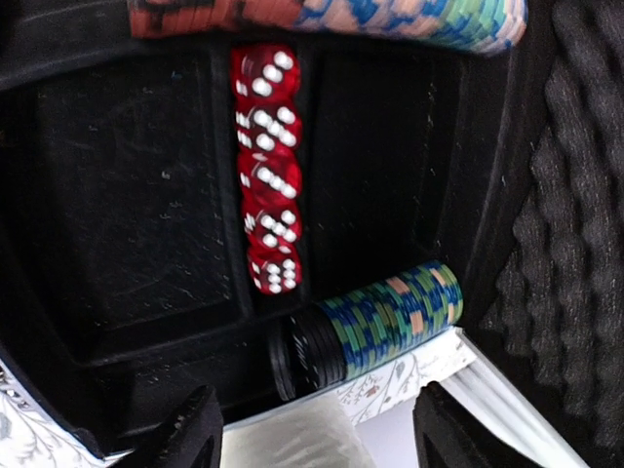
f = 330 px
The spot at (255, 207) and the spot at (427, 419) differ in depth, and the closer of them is the spot at (427, 419).
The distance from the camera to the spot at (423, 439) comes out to 84 mm.
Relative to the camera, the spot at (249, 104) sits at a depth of 88 mm.
